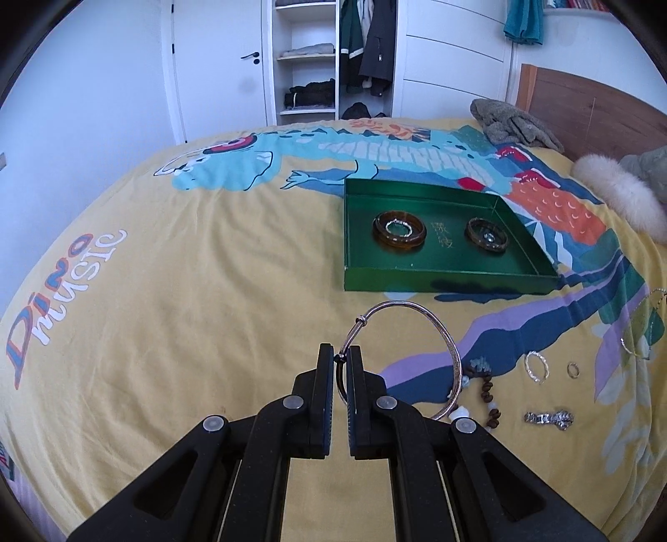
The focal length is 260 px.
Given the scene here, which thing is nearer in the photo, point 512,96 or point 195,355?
point 195,355

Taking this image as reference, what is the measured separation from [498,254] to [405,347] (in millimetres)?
226

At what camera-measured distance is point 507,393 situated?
0.631ft

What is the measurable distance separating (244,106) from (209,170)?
5.478ft

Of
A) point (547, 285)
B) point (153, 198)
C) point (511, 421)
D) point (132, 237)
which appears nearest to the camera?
point (511, 421)

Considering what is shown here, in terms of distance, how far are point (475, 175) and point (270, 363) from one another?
1.955 ft

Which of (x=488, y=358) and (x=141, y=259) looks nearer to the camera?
(x=488, y=358)

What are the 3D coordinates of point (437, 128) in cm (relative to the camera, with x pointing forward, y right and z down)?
(89.7, 42.3, -66.8)

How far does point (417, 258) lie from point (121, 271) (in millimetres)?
443

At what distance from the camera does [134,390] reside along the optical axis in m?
0.179

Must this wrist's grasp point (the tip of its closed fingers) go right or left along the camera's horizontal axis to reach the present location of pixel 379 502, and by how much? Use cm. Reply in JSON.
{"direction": "right", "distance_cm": 3.0}

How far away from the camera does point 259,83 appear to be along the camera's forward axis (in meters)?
1.502

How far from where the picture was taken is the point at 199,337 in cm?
23.2

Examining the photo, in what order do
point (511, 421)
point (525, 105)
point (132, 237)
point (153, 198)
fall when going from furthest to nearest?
1. point (525, 105)
2. point (153, 198)
3. point (132, 237)
4. point (511, 421)

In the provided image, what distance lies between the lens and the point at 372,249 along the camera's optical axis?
327mm

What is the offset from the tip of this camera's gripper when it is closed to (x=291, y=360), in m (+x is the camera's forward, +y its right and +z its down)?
(0.095, -0.044, 0.036)

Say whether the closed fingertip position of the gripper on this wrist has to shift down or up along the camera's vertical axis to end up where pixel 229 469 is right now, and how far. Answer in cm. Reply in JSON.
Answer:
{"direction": "down", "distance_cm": 1.8}

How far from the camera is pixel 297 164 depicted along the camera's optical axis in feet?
1.737

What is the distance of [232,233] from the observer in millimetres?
346

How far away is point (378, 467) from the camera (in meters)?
0.162

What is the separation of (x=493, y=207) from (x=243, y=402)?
512 mm

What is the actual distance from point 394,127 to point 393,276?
849 millimetres

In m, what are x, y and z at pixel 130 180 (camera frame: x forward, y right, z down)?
(0.597, -0.704, -0.348)

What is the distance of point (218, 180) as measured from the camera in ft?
1.577

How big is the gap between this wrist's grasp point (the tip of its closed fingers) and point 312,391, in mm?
49

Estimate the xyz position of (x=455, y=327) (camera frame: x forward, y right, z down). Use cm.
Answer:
(24.5, 12.1, 4.5)

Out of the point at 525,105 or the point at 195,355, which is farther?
the point at 525,105
